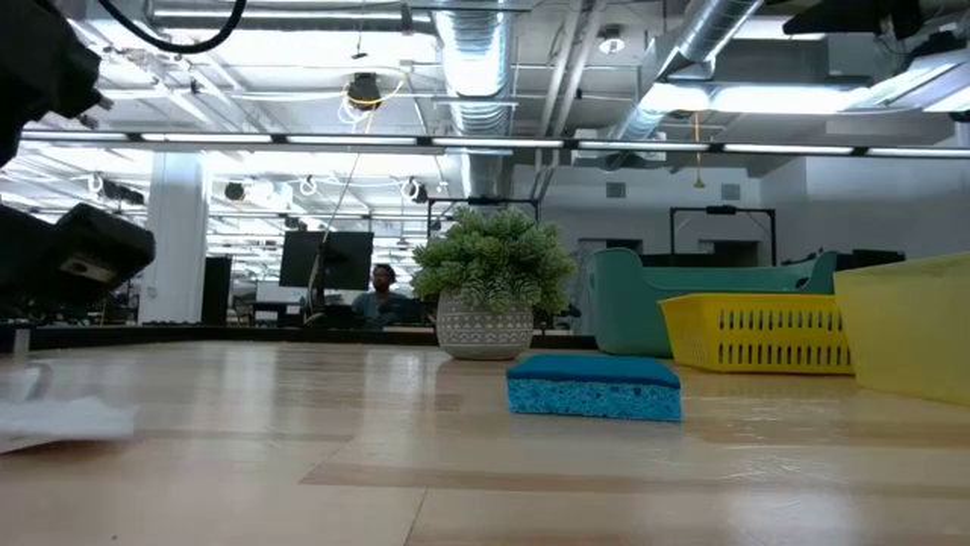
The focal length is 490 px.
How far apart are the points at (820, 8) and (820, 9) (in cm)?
0.2
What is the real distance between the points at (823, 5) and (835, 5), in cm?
1.0
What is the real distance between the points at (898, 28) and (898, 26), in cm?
0.3
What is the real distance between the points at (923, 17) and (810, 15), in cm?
9.0
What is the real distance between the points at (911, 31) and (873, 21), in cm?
4.5
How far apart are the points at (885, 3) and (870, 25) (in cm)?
1.8
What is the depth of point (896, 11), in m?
0.47
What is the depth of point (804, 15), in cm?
47.5
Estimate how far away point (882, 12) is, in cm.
45.2
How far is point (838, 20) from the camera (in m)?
0.46
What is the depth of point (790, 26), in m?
0.48
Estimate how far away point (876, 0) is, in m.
0.44
